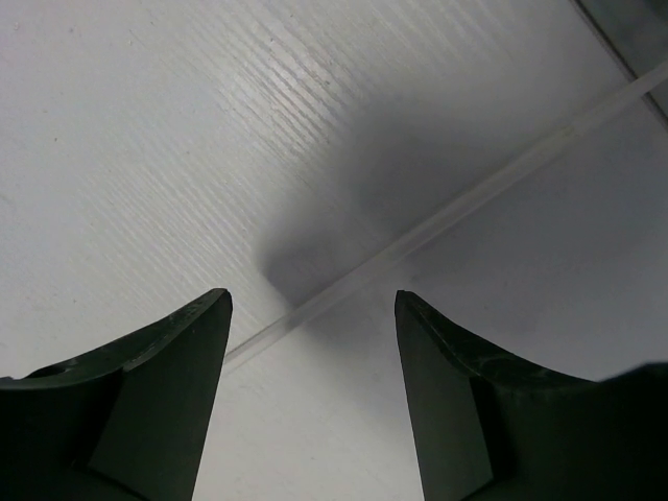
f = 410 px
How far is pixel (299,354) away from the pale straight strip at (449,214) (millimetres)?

About 92 millimetres.

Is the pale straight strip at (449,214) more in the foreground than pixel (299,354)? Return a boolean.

True

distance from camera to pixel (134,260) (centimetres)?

About 18.6 centimetres.

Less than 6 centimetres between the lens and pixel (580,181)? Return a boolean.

False

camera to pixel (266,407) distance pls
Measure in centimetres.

About 20.6 centimetres.

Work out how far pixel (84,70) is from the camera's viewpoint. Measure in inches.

About 6.0 inches.

